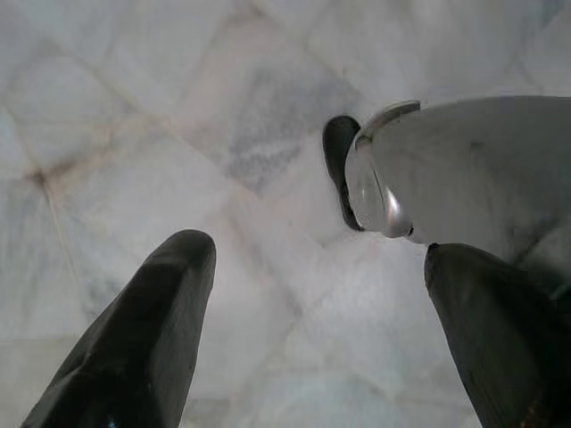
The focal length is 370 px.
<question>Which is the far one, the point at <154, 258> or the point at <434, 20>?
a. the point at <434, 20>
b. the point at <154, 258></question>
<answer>a.</answer>
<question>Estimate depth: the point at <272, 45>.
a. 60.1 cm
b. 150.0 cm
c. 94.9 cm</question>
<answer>a.</answer>
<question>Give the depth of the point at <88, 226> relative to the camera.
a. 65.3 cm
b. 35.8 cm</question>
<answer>a.</answer>
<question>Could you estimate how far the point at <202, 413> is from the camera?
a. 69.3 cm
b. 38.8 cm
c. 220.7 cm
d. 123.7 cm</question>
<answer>a.</answer>
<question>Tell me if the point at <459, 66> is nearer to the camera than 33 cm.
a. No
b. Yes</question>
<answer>a.</answer>
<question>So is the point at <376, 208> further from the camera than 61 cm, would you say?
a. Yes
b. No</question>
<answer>b.</answer>
